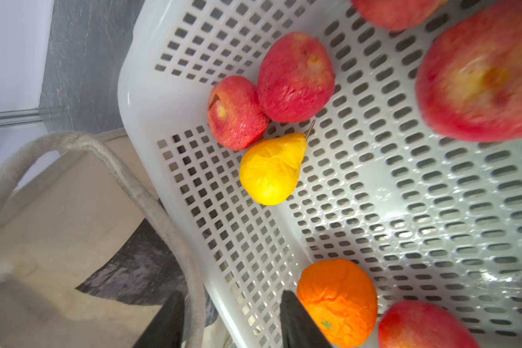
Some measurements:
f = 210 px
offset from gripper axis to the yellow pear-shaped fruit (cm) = right: 3.3 / up: 1.9
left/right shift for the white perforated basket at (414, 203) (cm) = right: 14.1
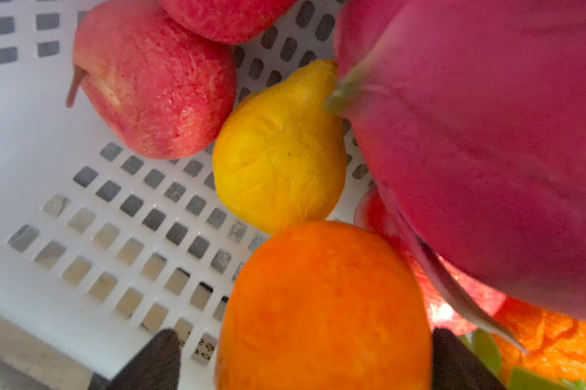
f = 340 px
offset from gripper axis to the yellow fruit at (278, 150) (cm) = left: 0.7 / up: 3.9
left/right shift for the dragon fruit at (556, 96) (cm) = right: 3.6
